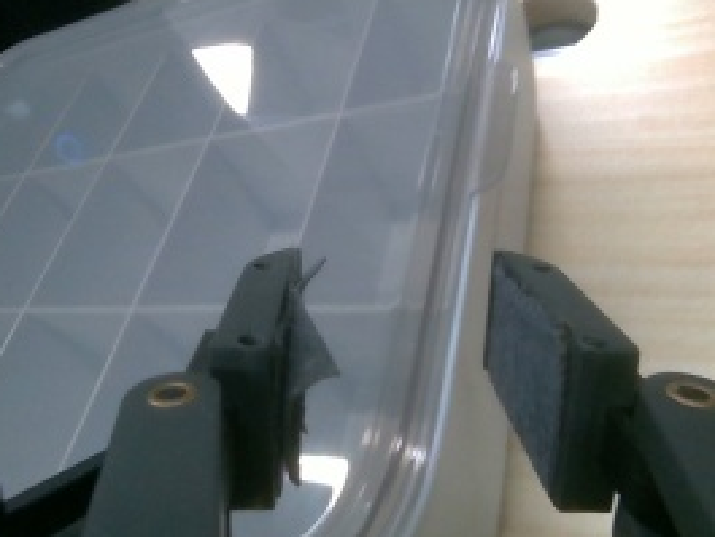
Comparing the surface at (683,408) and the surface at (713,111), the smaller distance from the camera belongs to the surface at (683,408).
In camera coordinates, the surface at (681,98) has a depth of 21 centimeters.
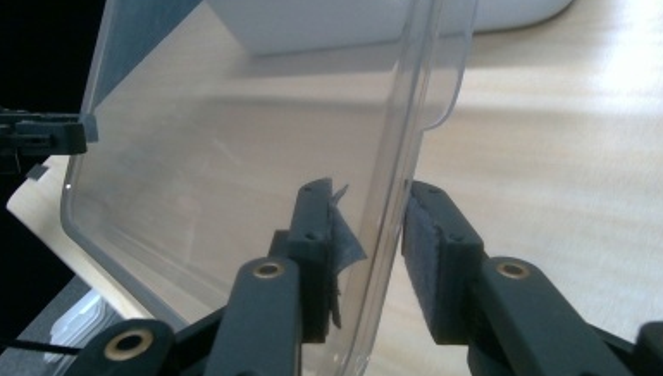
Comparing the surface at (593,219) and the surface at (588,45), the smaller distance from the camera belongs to the surface at (593,219).
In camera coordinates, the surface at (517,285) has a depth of 7 centimeters.
